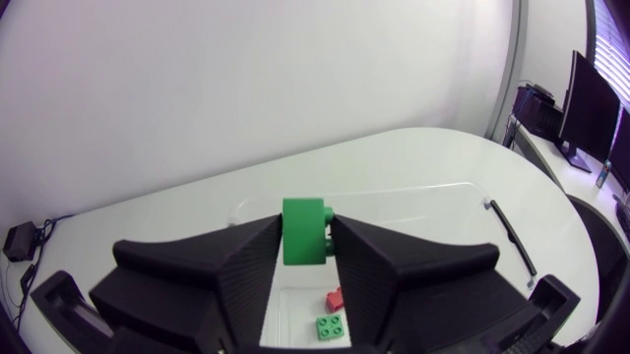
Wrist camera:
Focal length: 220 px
The green brick @ (302, 247) sits 95mm from the camera.
The real-world width of the green brick @ (302, 247) is close to 20mm.
